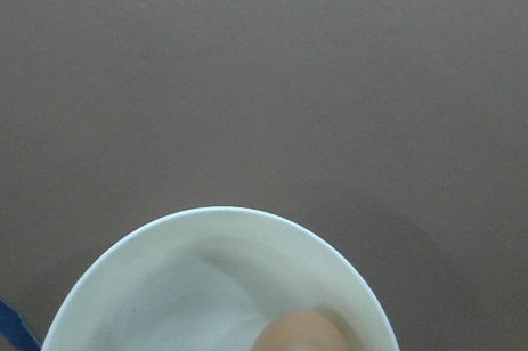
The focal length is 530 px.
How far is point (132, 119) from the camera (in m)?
0.242
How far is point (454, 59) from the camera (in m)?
0.267
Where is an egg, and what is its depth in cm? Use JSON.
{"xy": [302, 344], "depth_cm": 19.4}
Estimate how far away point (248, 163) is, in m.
0.241
